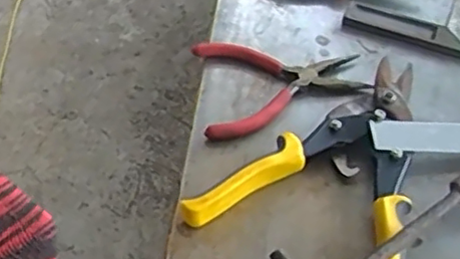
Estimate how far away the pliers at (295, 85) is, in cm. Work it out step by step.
Edge pixels: (192, 49), (372, 88)
True span across the view ~ 15.8 cm
Span in the image = sqrt((372 - 192)**2 + (88 - 49)**2) = 184 px
Focal length ~ 620 px
Depth = focal length * true span / span in the image = 620 * 15.8 / 184 = 53.2 cm
